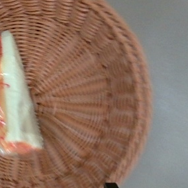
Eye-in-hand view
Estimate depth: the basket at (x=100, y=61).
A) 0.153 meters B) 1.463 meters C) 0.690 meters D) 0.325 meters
D
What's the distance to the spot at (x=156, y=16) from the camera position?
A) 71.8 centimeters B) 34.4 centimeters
B
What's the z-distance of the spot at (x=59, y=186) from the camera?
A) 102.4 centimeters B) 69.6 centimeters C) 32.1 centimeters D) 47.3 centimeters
C
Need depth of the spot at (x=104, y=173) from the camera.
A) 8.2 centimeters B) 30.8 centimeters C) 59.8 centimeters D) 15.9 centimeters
B
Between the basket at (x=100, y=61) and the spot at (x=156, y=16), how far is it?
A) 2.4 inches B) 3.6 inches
B
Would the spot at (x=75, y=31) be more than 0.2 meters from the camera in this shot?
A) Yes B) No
A
